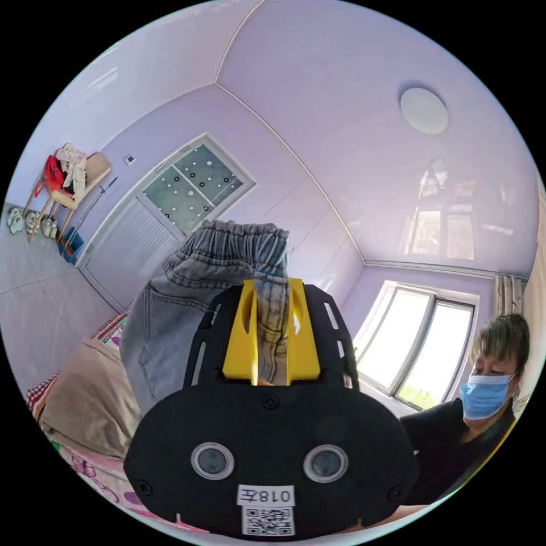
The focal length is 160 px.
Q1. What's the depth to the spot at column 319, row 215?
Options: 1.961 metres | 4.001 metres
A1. 1.961 metres

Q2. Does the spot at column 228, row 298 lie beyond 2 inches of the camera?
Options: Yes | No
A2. Yes

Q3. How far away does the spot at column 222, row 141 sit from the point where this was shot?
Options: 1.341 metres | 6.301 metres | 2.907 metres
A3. 1.341 metres

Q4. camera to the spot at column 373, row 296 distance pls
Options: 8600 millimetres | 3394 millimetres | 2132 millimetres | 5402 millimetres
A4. 2132 millimetres

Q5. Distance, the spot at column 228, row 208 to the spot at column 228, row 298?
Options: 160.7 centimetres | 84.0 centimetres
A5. 160.7 centimetres

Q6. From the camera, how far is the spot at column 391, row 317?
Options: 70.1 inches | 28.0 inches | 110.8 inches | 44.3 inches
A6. 70.1 inches

